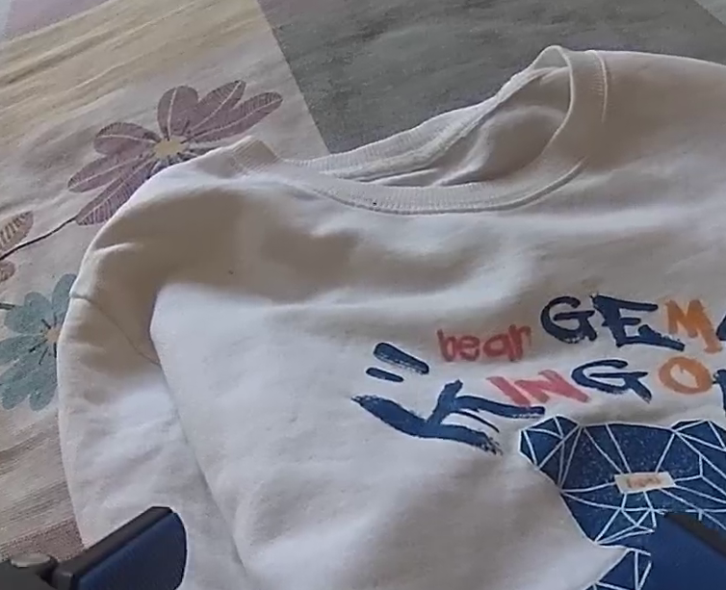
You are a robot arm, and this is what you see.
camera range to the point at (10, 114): 38.3 cm
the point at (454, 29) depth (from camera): 36.5 cm
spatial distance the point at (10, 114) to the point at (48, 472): 24.4 cm
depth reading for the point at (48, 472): 23.8 cm
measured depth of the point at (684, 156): 28.1 cm
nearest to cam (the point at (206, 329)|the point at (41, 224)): the point at (206, 329)
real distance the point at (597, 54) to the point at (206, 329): 21.1 cm
